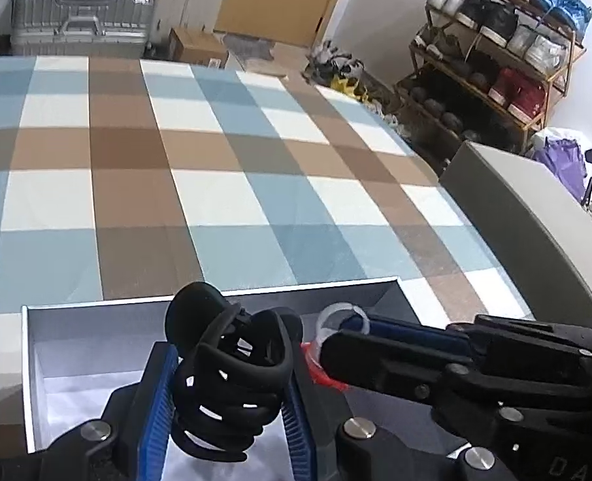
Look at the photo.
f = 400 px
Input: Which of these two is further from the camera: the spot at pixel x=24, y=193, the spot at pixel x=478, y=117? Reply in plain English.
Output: Of the spot at pixel x=24, y=193 and the spot at pixel x=478, y=117, the camera is farther from the spot at pixel x=478, y=117.
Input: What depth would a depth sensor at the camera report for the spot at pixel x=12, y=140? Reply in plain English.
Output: The picture puts the spot at pixel x=12, y=140 at a depth of 256 millimeters.
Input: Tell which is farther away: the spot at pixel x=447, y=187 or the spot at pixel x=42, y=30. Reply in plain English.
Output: Measured from the camera, the farther of the spot at pixel x=447, y=187 and the spot at pixel x=42, y=30 is the spot at pixel x=42, y=30.
